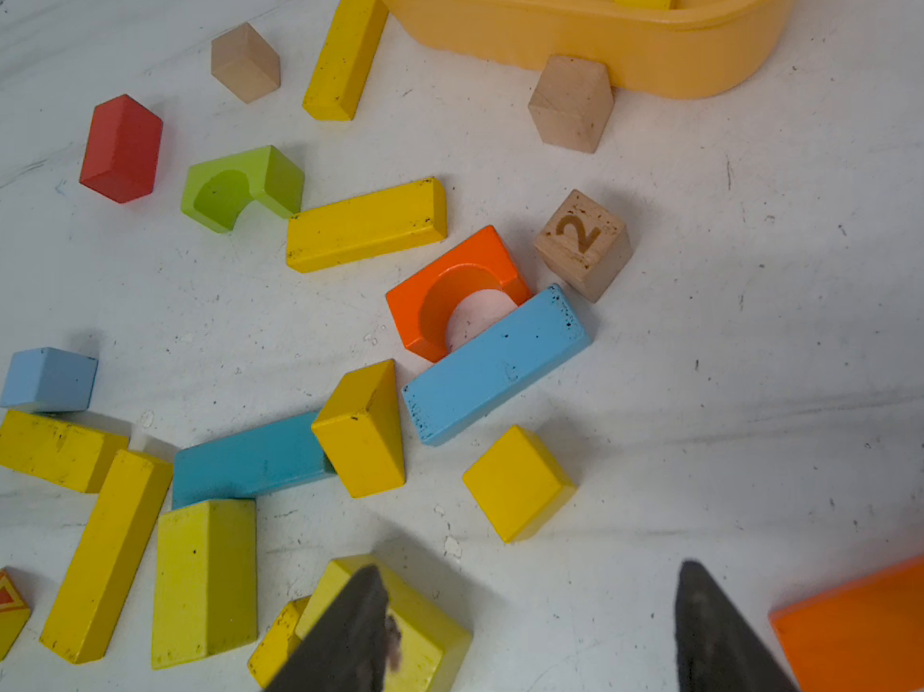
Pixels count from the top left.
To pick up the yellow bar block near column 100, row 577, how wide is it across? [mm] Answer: 33
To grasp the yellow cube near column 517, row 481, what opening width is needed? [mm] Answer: 33
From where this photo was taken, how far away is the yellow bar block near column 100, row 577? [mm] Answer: 265
